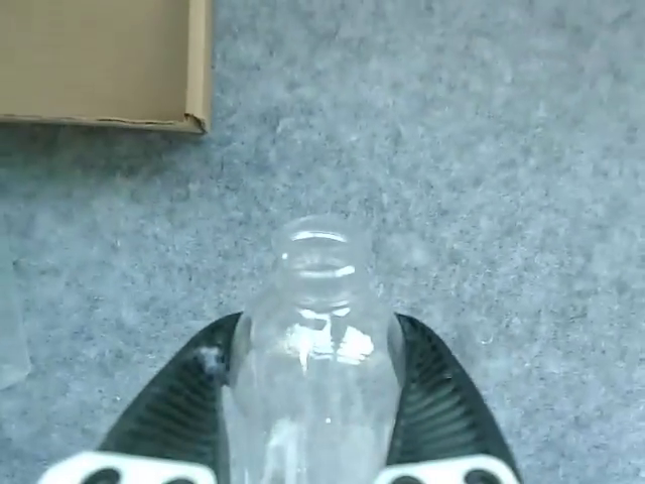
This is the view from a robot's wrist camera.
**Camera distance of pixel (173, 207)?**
about 210 millimetres

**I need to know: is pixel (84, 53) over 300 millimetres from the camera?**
no

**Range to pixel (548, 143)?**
about 234 millimetres

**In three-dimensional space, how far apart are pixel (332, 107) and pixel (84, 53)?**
about 110 millimetres

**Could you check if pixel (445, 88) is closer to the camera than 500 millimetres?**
yes

